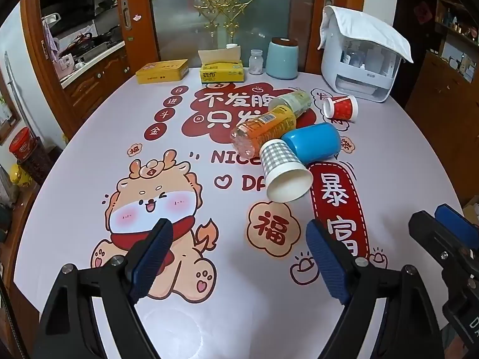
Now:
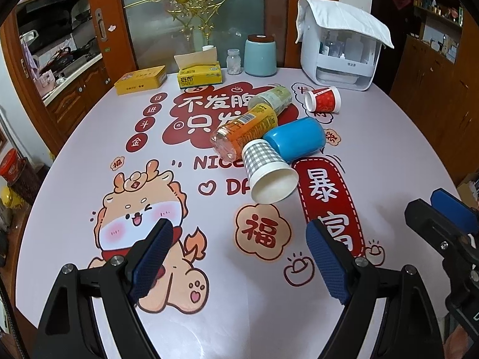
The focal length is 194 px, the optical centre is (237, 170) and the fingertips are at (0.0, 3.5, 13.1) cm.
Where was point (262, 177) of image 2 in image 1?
[278, 176]
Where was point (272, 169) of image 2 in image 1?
[289, 169]
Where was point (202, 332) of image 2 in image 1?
[204, 322]
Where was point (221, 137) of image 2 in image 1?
[241, 134]
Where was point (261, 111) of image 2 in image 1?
[282, 113]
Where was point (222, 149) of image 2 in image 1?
[241, 146]
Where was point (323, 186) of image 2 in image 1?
[335, 191]
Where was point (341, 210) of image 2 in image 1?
[350, 215]
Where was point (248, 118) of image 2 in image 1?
[269, 118]
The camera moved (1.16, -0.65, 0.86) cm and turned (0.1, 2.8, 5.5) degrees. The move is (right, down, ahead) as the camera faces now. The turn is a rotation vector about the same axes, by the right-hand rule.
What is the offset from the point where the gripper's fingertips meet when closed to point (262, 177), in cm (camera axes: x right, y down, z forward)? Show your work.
In image 1: (278, 176)
Lens distortion: small
Corrected for the turn = (278, 176) rotated by (-0.1, -2.8, -5.5) degrees = (269, 173)
Parallax in x = 269 − 262 = 7 px, too small to triangulate
Estimated depth ≈ 25.1 cm
Right of the camera = (x − centre x) × depth ÷ focal length = (262 − 237) × 25.1 ÷ 194 = 3.2 cm
Down from the camera = (y − centre y) × depth ÷ focal length = (177 − 170) × 25.1 ÷ 194 = 0.9 cm
From the fingertips = (right, down, depth) − fingertips = (3.2, 0.9, 25.1) − (0.0, 3.5, 13.1) = (3.2, -2.6, 12.0) cm
If I closed now, would that point be between the fingertips? no
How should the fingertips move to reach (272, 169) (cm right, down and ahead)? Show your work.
In image 1: (289, 169)
Lens distortion: small
Corrected for the turn = (289, 169) rotated by (-0.1, -2.8, -5.5) degrees = (279, 165)
Parallax in x = 279 − 272 = 7 px, too small to triangulate
Estimated depth ≈ 24.8 cm
Right of the camera = (x − centre x) × depth ÷ focal length = (272 − 237) × 24.8 ÷ 194 = 4.5 cm
Down from the camera = (y − centre y) × depth ÷ focal length = (169 − 170) × 24.8 ÷ 194 = -0.1 cm
From the fingertips = (right, down, depth) − fingertips = (4.5, -0.1, 24.8) − (0.0, 3.5, 13.1) = (4.5, -3.6, 11.7) cm
If I closed now, would that point be between the fingertips? no
